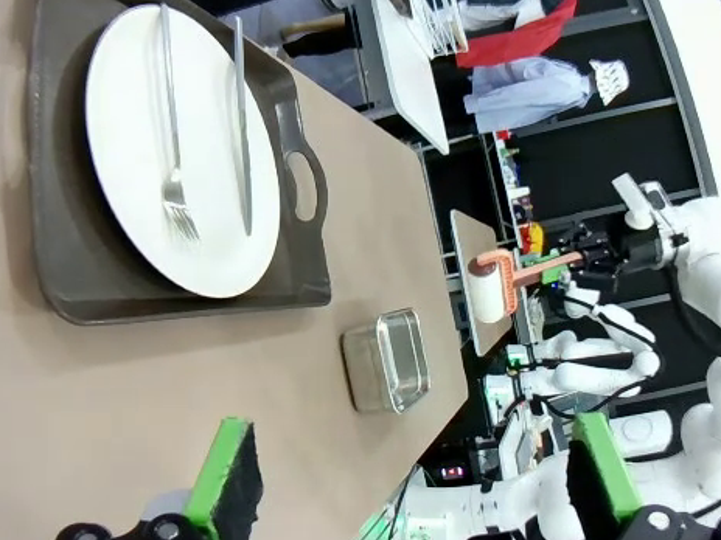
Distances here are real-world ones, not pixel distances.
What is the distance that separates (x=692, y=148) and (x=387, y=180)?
4.07 meters

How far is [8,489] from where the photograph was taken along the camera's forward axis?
25.0cm

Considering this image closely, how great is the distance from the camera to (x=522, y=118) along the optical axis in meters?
3.12

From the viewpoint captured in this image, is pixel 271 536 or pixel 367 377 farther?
pixel 367 377

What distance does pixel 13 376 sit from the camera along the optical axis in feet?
0.90

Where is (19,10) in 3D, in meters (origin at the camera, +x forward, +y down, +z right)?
(0.308, -0.176, -0.237)

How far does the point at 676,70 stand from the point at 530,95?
2.02 metres

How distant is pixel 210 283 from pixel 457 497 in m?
0.89

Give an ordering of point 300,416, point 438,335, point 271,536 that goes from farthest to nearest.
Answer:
point 438,335 > point 300,416 > point 271,536

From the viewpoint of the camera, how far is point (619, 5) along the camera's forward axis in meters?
4.14

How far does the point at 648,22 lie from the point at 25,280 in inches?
203.42

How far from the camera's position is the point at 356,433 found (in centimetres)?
67.7

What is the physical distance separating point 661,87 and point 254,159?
472.7 cm

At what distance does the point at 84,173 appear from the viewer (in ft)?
1.16

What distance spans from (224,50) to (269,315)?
0.874 feet

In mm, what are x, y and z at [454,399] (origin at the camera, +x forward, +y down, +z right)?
(1153, 273, 195)

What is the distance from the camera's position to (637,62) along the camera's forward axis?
4245 millimetres

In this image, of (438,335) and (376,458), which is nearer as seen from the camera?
(376,458)

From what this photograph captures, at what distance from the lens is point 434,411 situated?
990 millimetres

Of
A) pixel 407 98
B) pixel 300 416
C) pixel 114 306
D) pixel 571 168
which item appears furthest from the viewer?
pixel 571 168

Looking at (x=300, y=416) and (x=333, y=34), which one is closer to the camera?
(x=300, y=416)

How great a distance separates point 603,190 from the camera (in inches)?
178.24

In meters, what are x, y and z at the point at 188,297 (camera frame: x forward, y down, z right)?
(0.441, 0.022, -0.138)
